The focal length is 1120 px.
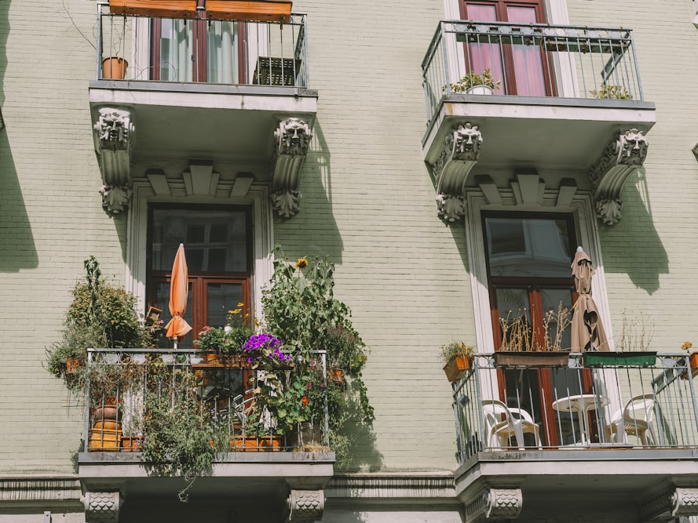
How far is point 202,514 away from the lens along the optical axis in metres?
12.3

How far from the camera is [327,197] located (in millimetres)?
14147

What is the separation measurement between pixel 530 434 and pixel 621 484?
1.32 meters

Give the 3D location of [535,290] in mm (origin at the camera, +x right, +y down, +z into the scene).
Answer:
(2340, 365, 14160)

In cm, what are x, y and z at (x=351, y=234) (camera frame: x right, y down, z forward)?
(3, -33, 1398)

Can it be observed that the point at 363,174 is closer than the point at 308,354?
No

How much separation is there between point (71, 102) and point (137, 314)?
3071 mm

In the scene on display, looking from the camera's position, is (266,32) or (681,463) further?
(266,32)

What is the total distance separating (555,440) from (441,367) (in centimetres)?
157

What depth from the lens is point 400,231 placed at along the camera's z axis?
46.2 feet

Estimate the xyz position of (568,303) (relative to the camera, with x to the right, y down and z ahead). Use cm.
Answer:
(276, 52, 1420)

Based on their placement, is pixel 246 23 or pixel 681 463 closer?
pixel 681 463

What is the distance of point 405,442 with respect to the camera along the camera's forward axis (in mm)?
12967

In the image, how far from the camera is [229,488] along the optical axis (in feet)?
39.1

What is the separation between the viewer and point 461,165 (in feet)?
45.3

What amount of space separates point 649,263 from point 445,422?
11.5ft

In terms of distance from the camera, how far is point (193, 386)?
1185 centimetres

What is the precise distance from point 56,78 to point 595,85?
7.10m

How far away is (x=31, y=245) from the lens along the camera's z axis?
1331 centimetres

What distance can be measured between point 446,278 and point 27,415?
521 centimetres

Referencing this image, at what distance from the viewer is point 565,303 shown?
14.2 metres
